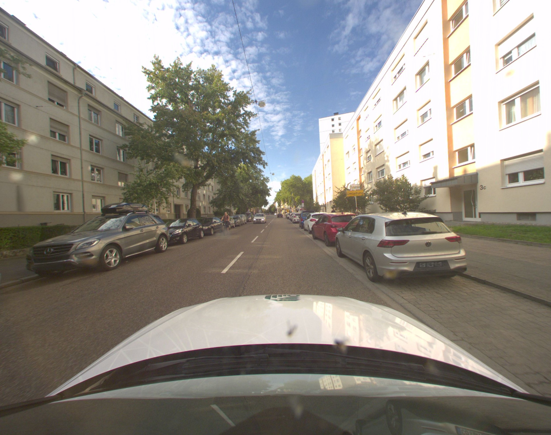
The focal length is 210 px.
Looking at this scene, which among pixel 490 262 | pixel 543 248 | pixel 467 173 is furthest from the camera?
pixel 467 173

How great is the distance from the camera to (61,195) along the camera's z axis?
18824mm

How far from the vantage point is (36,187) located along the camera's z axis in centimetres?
1668

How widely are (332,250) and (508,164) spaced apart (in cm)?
971

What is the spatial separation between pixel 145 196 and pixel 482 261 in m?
19.6

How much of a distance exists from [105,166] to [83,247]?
2262cm

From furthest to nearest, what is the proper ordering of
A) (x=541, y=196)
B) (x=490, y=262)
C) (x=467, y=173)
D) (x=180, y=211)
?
(x=180, y=211) → (x=467, y=173) → (x=541, y=196) → (x=490, y=262)

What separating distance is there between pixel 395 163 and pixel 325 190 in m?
30.3

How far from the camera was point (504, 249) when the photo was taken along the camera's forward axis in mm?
6193

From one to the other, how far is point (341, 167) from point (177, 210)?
32441 millimetres

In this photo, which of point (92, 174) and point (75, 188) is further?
point (92, 174)

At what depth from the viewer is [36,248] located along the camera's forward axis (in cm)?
585

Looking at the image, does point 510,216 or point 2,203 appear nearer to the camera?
point 510,216

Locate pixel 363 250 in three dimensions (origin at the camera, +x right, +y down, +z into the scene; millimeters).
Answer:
(2101, 786, 5070)

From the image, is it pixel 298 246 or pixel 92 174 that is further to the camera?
pixel 92 174

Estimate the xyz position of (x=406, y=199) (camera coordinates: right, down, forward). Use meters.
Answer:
(9.85, -1.30, 15.84)

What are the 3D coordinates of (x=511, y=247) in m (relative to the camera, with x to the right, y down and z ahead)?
(7.07, 0.89, 6.28)

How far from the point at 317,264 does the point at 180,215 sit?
132ft

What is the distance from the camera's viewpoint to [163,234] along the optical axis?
9522 mm

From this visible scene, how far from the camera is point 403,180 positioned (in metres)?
16.5

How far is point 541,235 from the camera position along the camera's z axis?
674 centimetres

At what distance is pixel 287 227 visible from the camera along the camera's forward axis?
22.9 m

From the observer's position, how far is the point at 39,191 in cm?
1690
